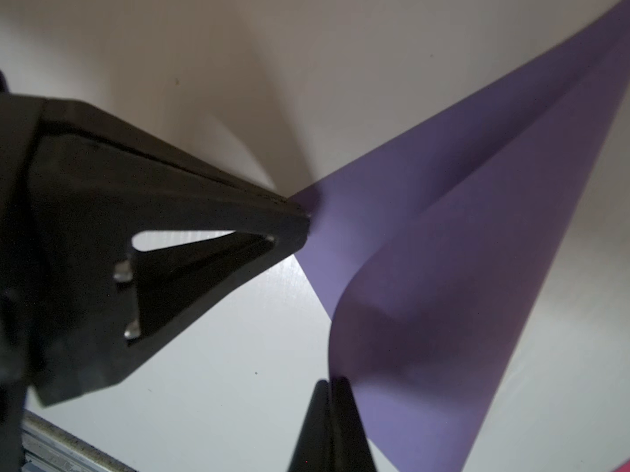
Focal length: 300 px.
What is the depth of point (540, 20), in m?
0.09
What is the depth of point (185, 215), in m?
0.08
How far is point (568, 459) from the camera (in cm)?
13.6
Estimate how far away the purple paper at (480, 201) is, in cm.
10.5
